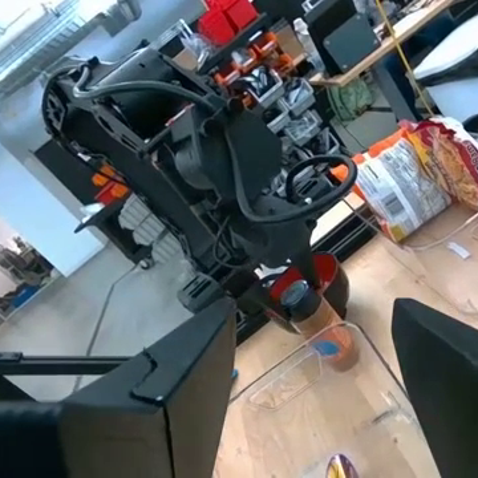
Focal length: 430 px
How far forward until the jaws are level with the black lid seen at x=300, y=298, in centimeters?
About 29.7 cm along the axis.

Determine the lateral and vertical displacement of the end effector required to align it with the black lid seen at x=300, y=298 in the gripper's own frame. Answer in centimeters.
Move 1.9 cm to the right and 15.4 cm down.

